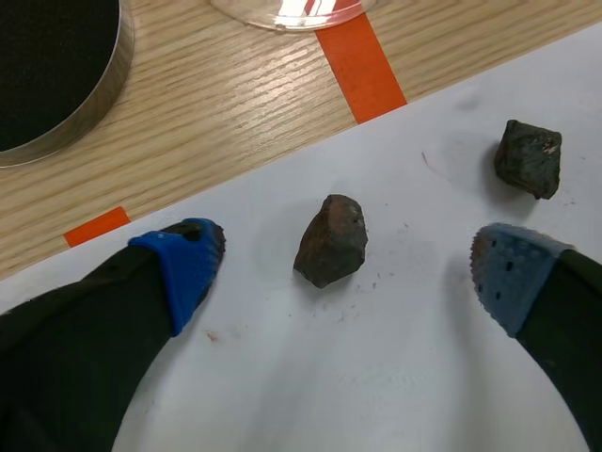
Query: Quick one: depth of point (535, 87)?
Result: Around 14 centimetres
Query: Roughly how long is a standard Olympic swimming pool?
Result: 50 metres
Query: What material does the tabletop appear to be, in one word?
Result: Wood
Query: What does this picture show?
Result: Two dark, rock-like lumps sit on a white sheet between the blue-tipped fingers of a gripper, with round dishes nearby.
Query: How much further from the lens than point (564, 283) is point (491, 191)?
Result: Around 5 centimetres
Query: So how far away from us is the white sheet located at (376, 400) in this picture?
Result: Around 12 centimetres
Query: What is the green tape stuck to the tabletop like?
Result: The tape on the tabletop is orange, not green.
